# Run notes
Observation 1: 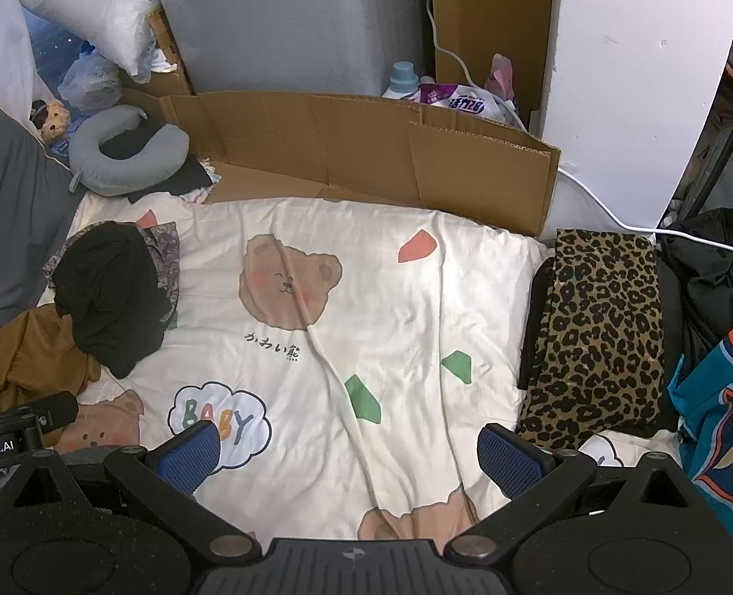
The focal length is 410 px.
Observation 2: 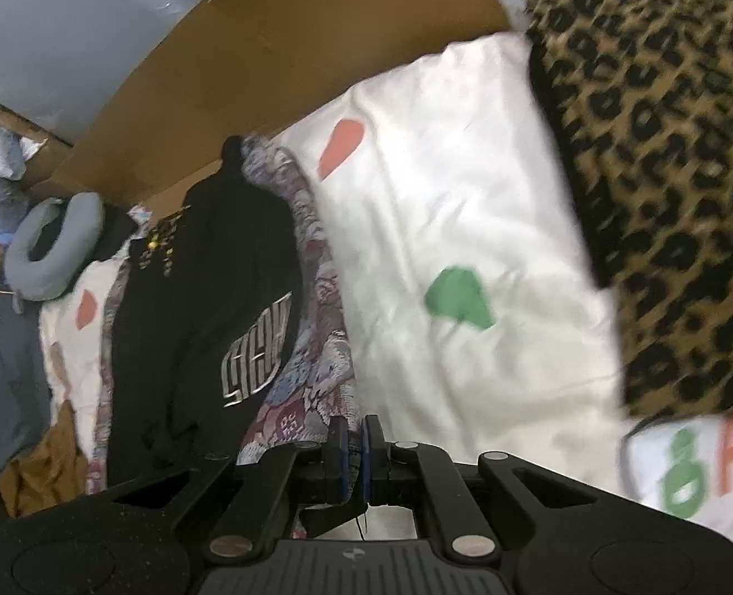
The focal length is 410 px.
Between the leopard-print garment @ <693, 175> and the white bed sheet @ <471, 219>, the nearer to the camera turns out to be the leopard-print garment.
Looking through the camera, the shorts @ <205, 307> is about 43.2 cm away.
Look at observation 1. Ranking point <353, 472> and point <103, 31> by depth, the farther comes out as point <103, 31>.
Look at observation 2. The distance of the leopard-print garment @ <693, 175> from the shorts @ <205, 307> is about 44.8 cm.
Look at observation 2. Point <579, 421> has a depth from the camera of 19.5 cm.
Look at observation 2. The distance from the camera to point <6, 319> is 65.8 cm.
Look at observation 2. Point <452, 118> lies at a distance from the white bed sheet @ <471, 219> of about 10.7 cm.
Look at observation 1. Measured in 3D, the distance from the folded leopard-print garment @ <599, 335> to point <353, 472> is 38.7 cm.
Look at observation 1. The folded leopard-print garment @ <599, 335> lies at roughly 50.5 cm from the camera.
